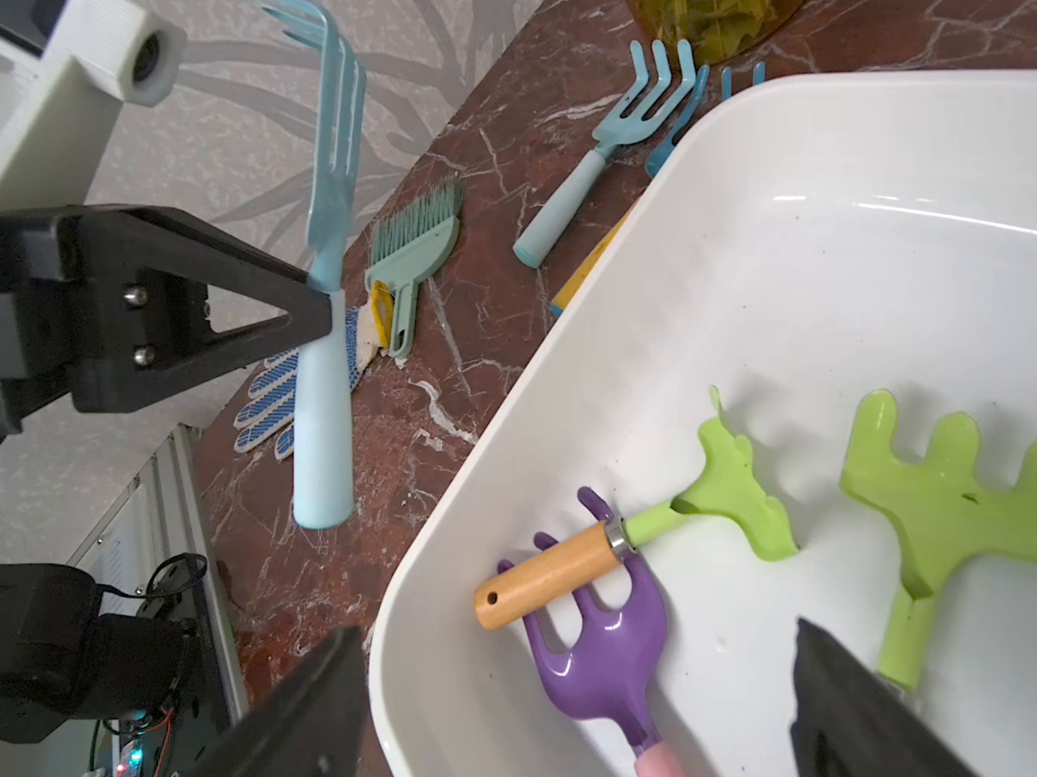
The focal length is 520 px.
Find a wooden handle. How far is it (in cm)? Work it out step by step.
Location: (576, 561)
Edge pixels: (476, 613), (609, 544)
Span in pixels = √((609 − 476)² + (613 − 544)²) = 150 px
True span ≈ 7.6 cm
Distance = focal length × true span / span in pixels = 520 × 7.6 / 150 = 26.3 cm
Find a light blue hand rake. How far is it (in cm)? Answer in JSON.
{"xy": [339, 135], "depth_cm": 20.8}
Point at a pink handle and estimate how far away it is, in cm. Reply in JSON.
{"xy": [658, 766], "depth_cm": 20.4}
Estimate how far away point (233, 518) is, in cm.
48.0
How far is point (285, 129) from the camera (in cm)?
60.0
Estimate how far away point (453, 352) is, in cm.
42.5
